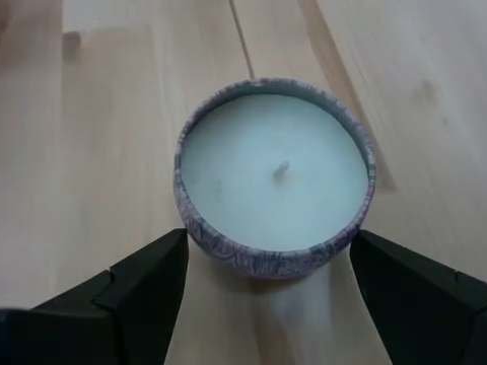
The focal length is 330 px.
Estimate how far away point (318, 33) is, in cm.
16.5
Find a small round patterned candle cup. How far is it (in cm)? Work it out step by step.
Pixel: (275, 175)
Edges: (181, 131), (362, 221)
Size in the image = sqrt((362 - 181)**2 + (221 - 131)**2) = 202 px
Physical size ~ 5.8 cm
Depth = focal length * physical size / size in the image = 330 * 5.8 / 202 = 9.5 cm
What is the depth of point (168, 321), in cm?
8.7
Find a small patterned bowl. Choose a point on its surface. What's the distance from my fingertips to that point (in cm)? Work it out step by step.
Where the fingertips would meet: pixel (271, 243), depth ~ 11.0 cm
Small patterned bowl: pixel (264, 264), depth ~ 8.8 cm
Forward = object depth - fingertip depth = 8.8 - 11.0 = -2.2 cm
Right of the fingertips ~ -0.4 cm
Down from the fingertips ~ 0.2 cm
Straight-line distance = sqrt(forward**2 + right**2 + down**2) = sqrt((-2.2)**2 + (-0.4)**2 + 0.2**2) = 2.2 cm
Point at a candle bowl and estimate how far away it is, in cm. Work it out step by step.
Pixel: (284, 263)
Edges: (181, 131), (362, 221)
Size in the image = sqrt((362 - 181)**2 + (221 - 131)**2) = 202 px
Physical size ~ 5.8 cm
Depth = focal length * physical size / size in the image = 330 * 5.8 / 202 = 9.5 cm
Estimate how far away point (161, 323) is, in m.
0.082
